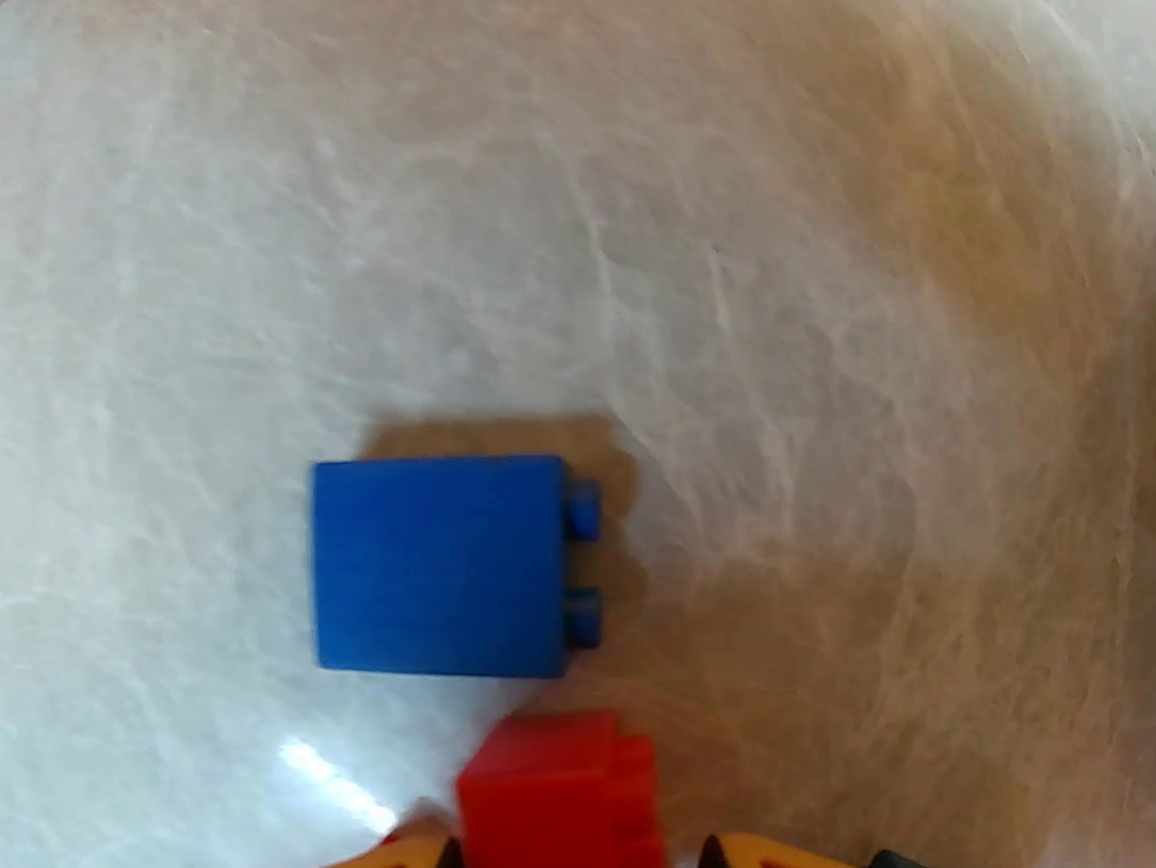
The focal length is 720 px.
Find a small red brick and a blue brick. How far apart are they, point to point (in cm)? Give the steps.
Small red brick: at (563, 833), depth ≈ 8.2 cm
Blue brick: at (440, 564), depth ≈ 10.1 cm
Difference across the image ≈ 3.7 cm
Depth difference = 10.1 − 8.2 = 1.9 cm
Distance = √(difference across the image² + depth difference²) = √(3.7² + 1.9²) = 4.2 cm
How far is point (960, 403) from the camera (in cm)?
10.8
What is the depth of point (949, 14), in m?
0.11
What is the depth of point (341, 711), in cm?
11.8
